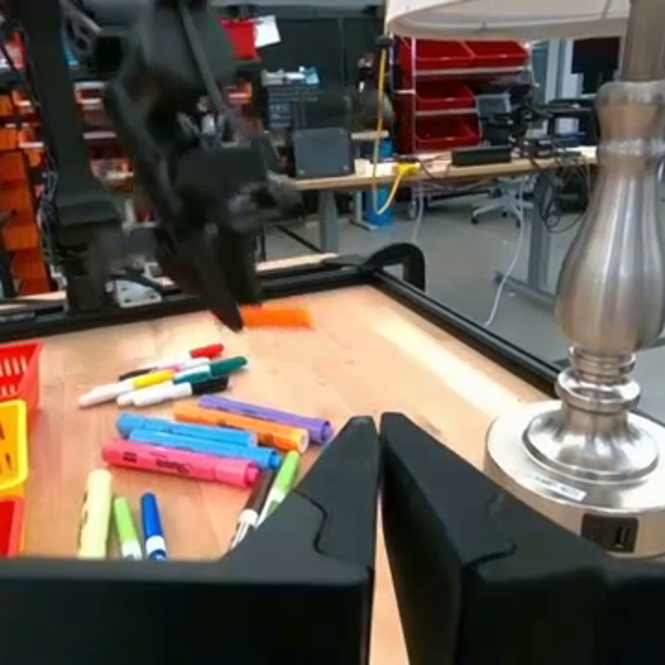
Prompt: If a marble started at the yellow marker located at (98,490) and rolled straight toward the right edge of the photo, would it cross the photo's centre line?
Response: yes

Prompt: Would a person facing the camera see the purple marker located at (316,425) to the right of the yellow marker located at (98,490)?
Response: no

